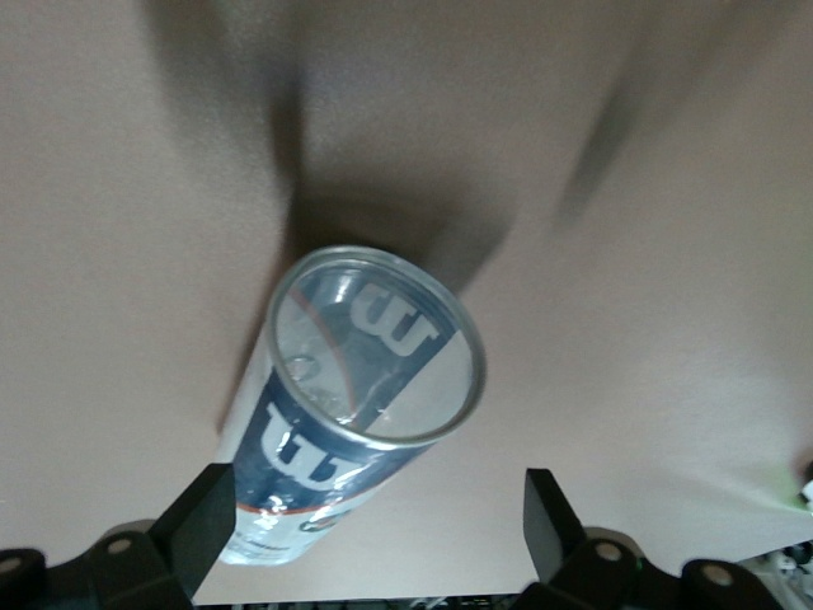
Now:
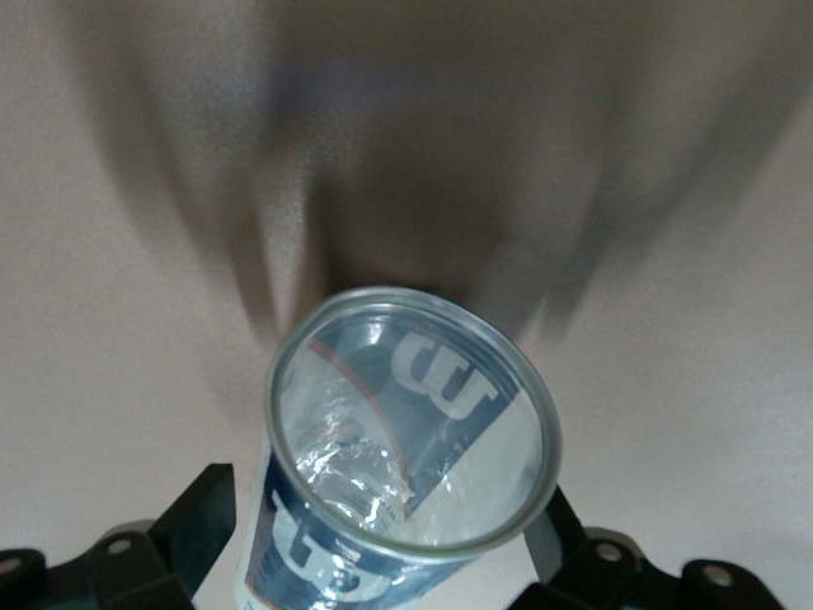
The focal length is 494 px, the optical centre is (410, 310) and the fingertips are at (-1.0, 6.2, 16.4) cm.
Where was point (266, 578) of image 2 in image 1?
[249, 482]
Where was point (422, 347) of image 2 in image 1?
[378, 296]
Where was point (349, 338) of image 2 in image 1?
[321, 287]
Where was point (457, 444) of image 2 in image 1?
[402, 374]
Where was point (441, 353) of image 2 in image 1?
[393, 302]
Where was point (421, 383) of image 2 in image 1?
[374, 326]
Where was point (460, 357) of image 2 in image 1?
[409, 305]
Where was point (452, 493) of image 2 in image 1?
[392, 420]
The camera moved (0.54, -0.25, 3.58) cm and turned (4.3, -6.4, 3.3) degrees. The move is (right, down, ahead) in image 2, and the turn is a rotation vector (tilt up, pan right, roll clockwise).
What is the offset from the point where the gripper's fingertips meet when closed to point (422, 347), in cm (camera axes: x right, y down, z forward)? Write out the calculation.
In image 1: (378, 296)
Lens distortion: small, but the parallax is too slight for a reliable depth
Depth by eye ≈ 14.9 cm
Right of the camera = (x - centre x) × depth / focal length = (422 - 410) × 14.9 / 494 = 0.4 cm
Down from the camera = (y - centre y) × depth / focal length = (347 - 310) × 14.9 / 494 = 1.1 cm
Offset = (right, down, depth) - fingertips = (0.4, 1.1, 14.9) - (-1.0, 6.2, 16.4) = (1.4, -5.1, -1.5) cm
Between the fingers? no
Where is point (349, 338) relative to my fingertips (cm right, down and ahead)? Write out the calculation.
In image 1: (321, 287)
Lens distortion: small
With the camera's turn undone = (321, 287) rotated by (-4.3, 6.4, -3.3) degrees = (377, 328)
Shift in x = 377 - 349 = 28 px
Pixels from centre = 377 - 410 = -33 px
Depth = (focal length × move right - pixels from centre × move ahead) / shift = (494 × 0.54 - (-33) × 3.58) / 28 = (266.76 - (-118.14)) / 28 = 384.9 / 28 = 13.7 cm
Right of the camera = (x - centre x) × depth / focal length = (349 - 410) × 13.7 / 494 = -1.7 cm
Down from the camera = (y - centre y) × depth / focal length = (338 - 310) × 13.7 / 494 = 0.8 cm
Offset = (right, down, depth) - fingertips = (-1.7, 0.8, 13.7) - (-1.0, 6.2, 16.4) = (-0.7, -5.4, -2.7) cm
Between the fingers? no
